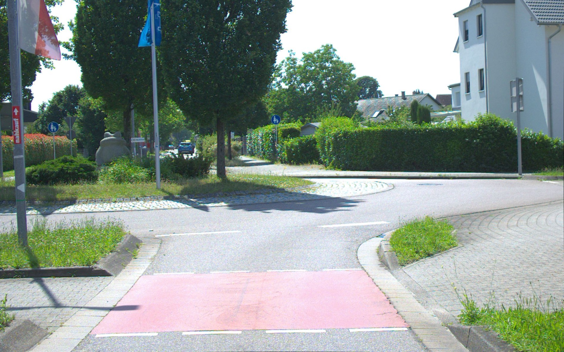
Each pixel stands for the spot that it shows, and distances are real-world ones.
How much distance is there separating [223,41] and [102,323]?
1881 centimetres

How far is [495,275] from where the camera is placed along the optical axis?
37.6ft

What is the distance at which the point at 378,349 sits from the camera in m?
7.68

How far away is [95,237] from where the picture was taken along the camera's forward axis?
1484 centimetres

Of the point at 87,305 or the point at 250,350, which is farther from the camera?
the point at 87,305

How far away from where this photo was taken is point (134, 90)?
113ft

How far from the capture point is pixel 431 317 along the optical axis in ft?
30.4

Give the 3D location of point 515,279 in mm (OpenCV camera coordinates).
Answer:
(2585, 1174, 11072)

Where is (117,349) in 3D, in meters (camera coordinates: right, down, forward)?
(-1.28, 1.38, 7.91)

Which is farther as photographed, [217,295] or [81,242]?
[81,242]

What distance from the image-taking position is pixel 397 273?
12.4 meters

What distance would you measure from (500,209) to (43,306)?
1337cm

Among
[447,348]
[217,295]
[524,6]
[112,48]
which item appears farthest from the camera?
[524,6]

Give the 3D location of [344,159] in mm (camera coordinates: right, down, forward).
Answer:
(3211, -626, 50005)

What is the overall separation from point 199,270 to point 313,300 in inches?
117

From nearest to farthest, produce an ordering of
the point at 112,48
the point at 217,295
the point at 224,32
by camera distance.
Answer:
the point at 217,295 → the point at 224,32 → the point at 112,48

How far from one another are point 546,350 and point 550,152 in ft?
124

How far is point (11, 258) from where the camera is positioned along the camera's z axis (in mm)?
12777

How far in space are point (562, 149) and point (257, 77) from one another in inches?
787

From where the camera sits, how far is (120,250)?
14.2m

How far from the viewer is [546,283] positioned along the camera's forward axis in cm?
1075

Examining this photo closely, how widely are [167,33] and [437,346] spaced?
20445 mm
